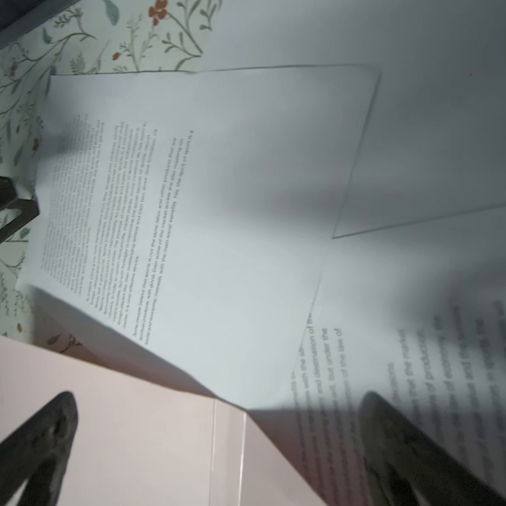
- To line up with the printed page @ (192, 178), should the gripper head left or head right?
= left
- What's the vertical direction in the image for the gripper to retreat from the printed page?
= down
